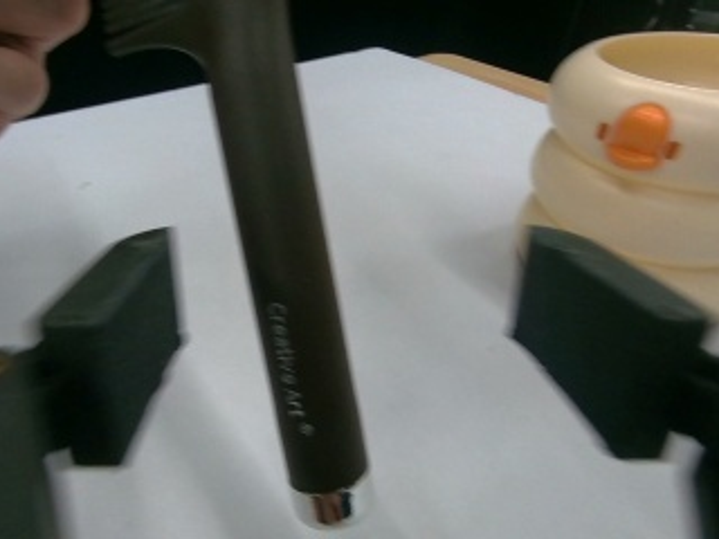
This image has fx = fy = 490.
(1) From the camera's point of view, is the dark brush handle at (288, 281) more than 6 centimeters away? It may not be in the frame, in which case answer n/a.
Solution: yes
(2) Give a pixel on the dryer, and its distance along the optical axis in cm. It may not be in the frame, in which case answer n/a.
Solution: n/a
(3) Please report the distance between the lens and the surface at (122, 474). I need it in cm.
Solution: 16.0 centimeters.
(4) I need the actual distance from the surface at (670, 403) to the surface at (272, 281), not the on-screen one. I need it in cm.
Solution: roughly 7.0 centimeters
